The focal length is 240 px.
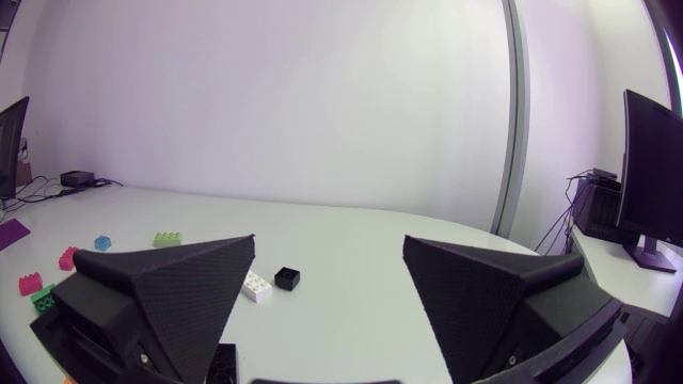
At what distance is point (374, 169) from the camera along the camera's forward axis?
0.794 meters

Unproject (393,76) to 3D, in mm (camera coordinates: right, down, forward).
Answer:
(199, -339, 729)

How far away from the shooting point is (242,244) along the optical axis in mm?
95

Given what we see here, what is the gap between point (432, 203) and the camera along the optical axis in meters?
0.826

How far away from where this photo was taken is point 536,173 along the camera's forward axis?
32.79 inches

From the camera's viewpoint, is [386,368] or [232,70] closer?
[386,368]

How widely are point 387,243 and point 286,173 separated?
40.9 cm

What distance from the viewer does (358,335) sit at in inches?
10.40

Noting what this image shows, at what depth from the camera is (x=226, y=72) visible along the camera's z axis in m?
0.708

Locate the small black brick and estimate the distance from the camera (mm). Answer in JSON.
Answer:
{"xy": [286, 278], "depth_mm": 348}

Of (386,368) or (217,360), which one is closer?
(217,360)

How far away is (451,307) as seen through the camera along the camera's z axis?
0.222 feet

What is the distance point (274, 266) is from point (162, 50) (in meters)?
0.894

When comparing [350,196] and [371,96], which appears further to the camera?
[350,196]

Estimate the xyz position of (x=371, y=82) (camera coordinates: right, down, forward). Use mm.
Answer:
(127, -312, 733)

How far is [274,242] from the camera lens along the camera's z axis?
509 mm

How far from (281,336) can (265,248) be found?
0.811 ft

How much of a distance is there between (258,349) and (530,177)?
1.183 m
